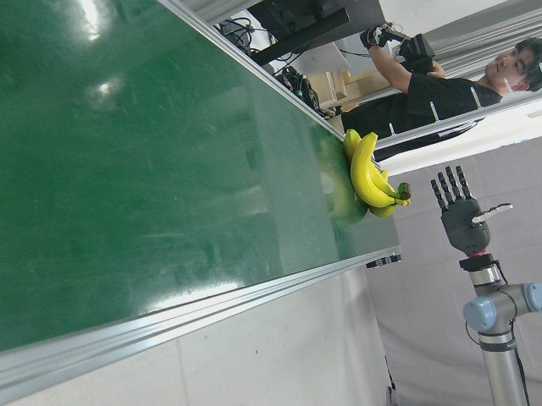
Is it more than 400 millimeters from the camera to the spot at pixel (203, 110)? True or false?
false
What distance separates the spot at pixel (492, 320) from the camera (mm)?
around 954 millimeters
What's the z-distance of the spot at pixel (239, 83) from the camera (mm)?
around 444 millimeters
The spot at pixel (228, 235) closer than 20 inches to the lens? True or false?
true
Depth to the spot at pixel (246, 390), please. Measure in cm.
around 66.8 centimeters
